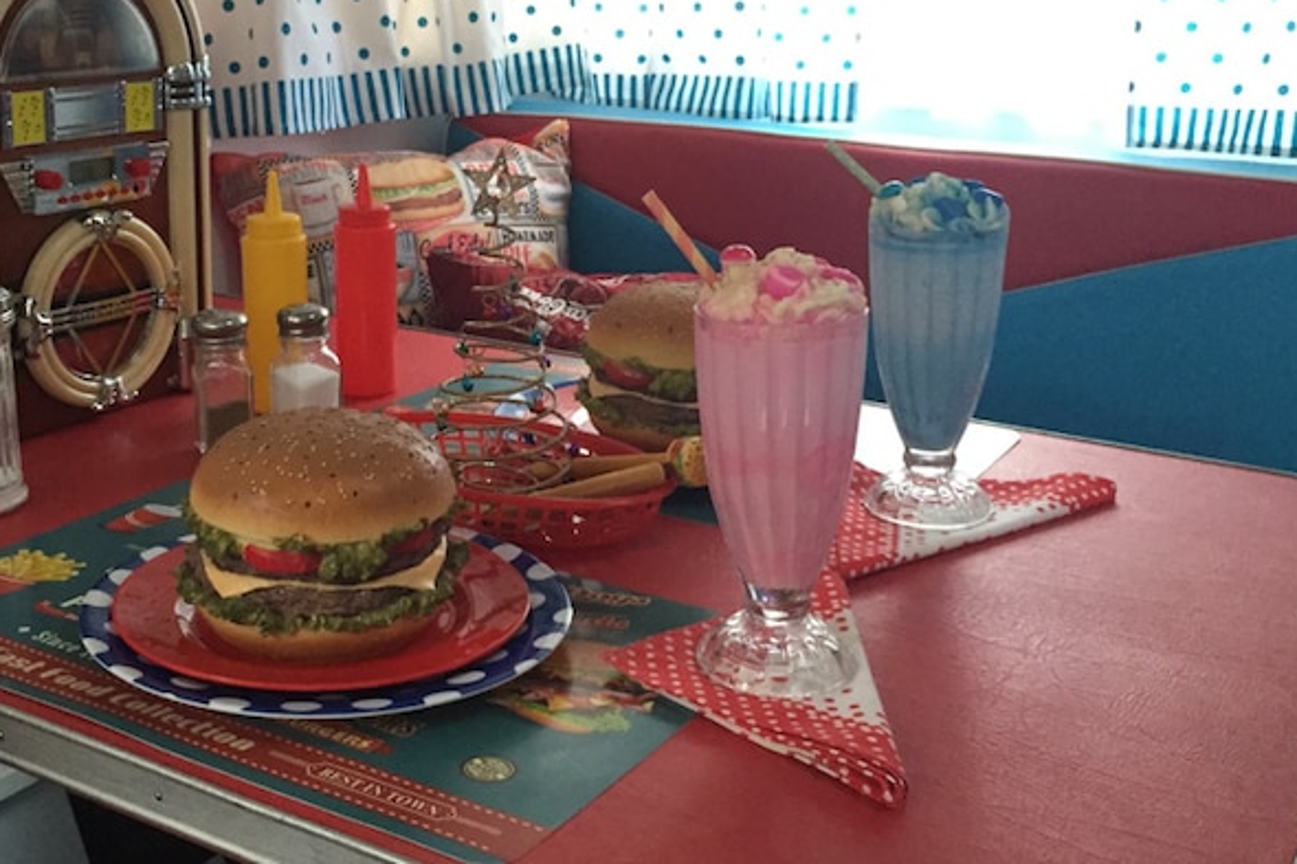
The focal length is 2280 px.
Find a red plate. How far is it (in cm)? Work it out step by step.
Pixel: (423, 658)
Opposite edges: (124, 636), (524, 623)
Size in the image = sqrt((524 - 124)^2 + (636 - 623)^2) = 400 px
True size ≈ 19.2 cm
Distance from the camera = focal length * true size / size in the image = 2280 * 19.2 / 400 = 109.4 cm
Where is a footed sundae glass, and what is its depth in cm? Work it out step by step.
Pixel: (779, 460)
Opposite edges: (774, 693), (783, 249)
Size in the image = sqrt((783 - 774)^2 + (693 - 249)^2) = 444 px
True size ≈ 20.5 cm
Distance from the camera = focal length * true size / size in the image = 2280 * 20.5 / 444 = 105.3 cm
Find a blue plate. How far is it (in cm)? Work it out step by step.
Pixel: (337, 702)
Opposite edges: (100, 662), (570, 627)
Size in the image = sqrt((570 - 100)^2 + (662 - 627)^2) = 471 px
True size ≈ 22.0 cm
Distance from the camera = focal length * true size / size in the image = 2280 * 22.0 / 471 = 106.5 cm
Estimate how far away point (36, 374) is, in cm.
145.1
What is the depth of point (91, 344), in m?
1.50
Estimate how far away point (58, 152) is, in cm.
146.3
